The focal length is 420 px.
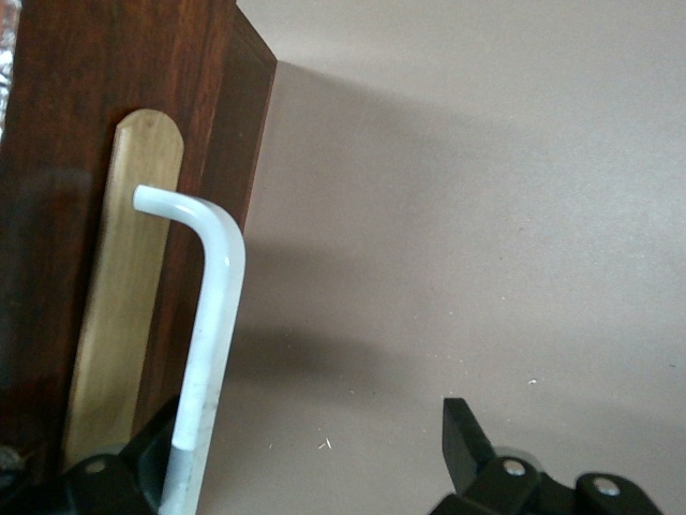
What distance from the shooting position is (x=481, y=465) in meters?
0.113

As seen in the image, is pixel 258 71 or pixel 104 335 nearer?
pixel 104 335

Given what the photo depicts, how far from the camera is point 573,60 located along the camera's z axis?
9.33 inches

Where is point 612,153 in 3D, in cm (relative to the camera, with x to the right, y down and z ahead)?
(15.3, -6.2, 23.7)

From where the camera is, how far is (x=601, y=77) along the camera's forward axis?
0.235 meters

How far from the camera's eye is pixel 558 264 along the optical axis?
0.806 ft

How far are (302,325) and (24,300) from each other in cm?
18.0

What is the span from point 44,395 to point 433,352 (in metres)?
0.203

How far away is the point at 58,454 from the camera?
12.4 cm

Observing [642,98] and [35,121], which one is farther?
[642,98]

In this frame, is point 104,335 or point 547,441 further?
point 547,441

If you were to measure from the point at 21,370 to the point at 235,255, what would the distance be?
63 millimetres

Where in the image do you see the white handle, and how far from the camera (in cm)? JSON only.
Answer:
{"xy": [206, 334], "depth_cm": 11.6}

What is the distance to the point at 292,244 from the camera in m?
0.272

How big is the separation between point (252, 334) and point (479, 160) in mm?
183

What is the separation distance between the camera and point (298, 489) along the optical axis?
0.924 feet

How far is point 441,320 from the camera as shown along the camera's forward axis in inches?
10.21

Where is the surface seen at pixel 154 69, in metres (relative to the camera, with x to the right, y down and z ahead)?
(-0.063, -0.064, 0.136)
